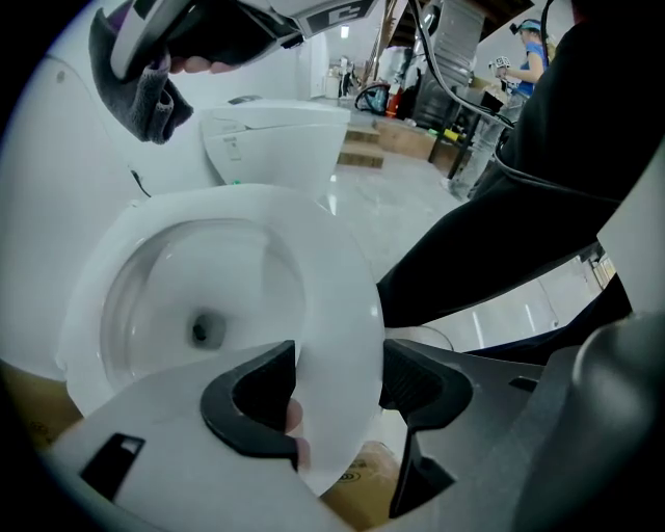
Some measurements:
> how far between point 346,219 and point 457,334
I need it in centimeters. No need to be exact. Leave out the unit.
71
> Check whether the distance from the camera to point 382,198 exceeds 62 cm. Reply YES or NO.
YES
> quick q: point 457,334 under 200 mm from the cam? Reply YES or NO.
NO
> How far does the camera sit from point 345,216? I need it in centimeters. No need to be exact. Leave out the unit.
78
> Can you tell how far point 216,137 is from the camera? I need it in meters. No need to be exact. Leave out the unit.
0.43
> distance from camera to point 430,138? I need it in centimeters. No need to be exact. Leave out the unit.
124
